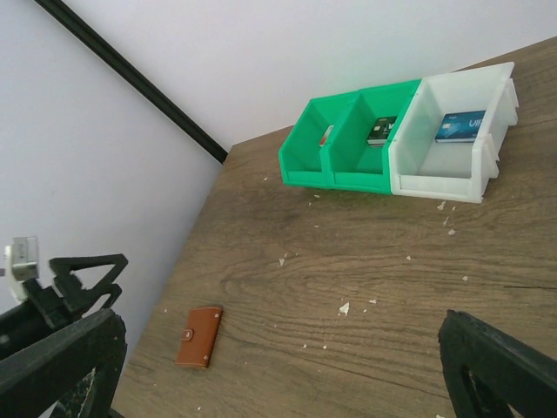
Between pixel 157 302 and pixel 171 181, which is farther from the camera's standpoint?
pixel 171 181

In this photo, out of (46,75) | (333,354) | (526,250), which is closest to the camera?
(526,250)

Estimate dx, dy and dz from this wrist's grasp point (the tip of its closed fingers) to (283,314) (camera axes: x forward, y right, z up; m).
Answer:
(0.440, 0.009, -0.133)

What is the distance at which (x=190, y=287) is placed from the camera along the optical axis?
736 mm

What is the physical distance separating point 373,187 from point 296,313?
0.226 m

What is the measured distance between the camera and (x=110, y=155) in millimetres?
811

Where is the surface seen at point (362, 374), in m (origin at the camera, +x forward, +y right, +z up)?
(0.409, 0.104, -0.200)

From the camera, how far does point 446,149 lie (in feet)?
1.666

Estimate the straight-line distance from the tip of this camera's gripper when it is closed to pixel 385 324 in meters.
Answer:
0.373

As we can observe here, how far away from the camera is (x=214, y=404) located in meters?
0.522

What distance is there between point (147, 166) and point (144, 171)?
0.015 metres

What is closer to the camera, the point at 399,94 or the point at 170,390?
the point at 399,94

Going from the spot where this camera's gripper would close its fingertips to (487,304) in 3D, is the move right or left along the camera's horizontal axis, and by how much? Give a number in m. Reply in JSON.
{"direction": "right", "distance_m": 0.228}

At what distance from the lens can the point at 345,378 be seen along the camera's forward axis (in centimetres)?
41.9

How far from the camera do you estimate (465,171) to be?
1.533ft

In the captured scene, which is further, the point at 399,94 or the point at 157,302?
the point at 157,302

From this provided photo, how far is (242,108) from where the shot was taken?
861 mm

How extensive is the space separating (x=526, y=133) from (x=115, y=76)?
2.826ft

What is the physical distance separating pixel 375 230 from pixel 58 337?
48.3 cm

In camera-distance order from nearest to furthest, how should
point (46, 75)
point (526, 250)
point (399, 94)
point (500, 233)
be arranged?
point (526, 250) < point (500, 233) < point (399, 94) < point (46, 75)

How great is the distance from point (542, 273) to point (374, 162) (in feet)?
0.985

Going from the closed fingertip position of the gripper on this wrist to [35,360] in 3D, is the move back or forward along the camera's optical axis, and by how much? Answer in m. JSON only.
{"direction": "back", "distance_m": 0.032}

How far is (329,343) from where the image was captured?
458mm

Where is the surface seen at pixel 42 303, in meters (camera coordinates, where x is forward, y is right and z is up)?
(0.353, -0.246, -0.099)

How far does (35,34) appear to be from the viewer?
2.352ft

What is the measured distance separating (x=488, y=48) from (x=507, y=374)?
63.9 centimetres

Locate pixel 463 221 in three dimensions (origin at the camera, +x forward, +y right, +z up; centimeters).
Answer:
(43.4, 24.0, -1.6)
